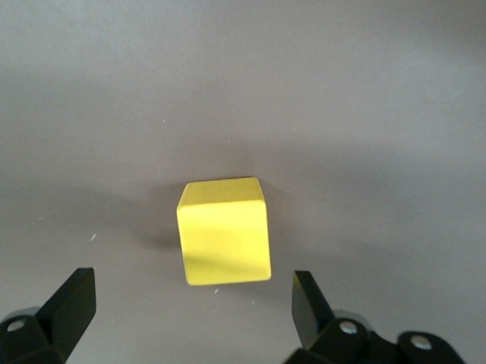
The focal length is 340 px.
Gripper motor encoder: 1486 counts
With depth held fixed, what translation aligns the gripper with the small bright yellow cube near (x=225, y=230)? The planar move that aligns the end effector with the small bright yellow cube near (x=225, y=230) is 1.4 cm right and 1.5 cm up.
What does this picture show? A bright yellow block sits on a plain grey surface, with two black gripper fingers reaching in from the bottom of the view.
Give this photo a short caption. Yellow block before a black gripper
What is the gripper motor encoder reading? The gripper motor encoder reads 1486 counts.
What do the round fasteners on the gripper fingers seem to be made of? Probably metal
